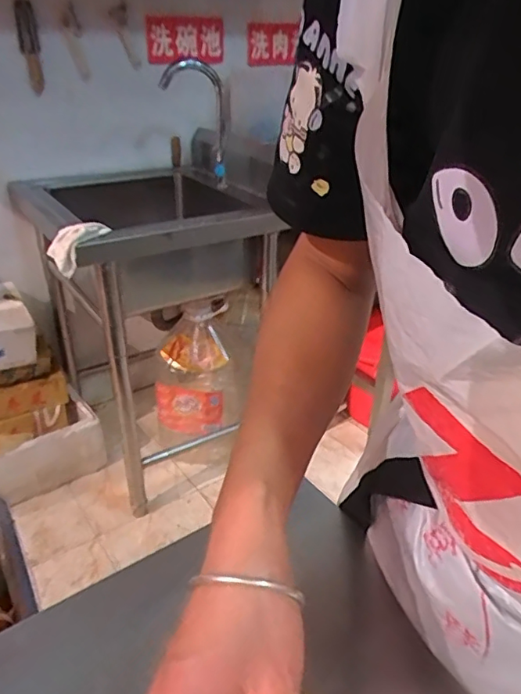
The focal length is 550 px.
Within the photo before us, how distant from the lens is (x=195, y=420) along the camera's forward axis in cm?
152.1

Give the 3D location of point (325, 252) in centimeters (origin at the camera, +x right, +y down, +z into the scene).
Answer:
(4.3, -6.3, 36.5)

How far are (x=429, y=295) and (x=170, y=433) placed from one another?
5.343 ft

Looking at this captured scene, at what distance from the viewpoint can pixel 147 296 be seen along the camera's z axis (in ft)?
4.17

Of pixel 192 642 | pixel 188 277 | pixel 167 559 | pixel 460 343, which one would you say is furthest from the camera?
pixel 188 277

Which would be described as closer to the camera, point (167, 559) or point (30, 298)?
point (167, 559)

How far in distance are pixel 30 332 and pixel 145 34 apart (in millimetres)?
860

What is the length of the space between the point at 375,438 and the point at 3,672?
298mm

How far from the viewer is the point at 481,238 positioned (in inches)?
7.34

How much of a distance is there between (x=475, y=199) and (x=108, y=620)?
37.0 centimetres

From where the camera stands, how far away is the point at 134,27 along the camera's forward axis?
148.0 centimetres

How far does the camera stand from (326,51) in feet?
0.84

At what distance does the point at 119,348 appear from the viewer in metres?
1.22

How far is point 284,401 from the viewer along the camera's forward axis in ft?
1.00

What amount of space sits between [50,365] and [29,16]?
0.94m

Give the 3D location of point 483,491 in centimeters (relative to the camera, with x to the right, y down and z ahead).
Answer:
(8.9, 5.8, 21.7)

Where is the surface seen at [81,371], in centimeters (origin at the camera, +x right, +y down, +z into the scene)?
(-56.1, 7.7, 174.2)

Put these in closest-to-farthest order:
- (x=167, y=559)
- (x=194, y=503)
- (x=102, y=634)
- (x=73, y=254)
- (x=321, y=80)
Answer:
1. (x=321, y=80)
2. (x=102, y=634)
3. (x=167, y=559)
4. (x=73, y=254)
5. (x=194, y=503)

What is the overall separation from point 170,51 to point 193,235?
63.0 centimetres

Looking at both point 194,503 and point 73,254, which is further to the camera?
point 194,503

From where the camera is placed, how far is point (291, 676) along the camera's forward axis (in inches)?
8.64

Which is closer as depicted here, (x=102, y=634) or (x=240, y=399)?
(x=102, y=634)

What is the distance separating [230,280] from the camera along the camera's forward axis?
1.42 metres
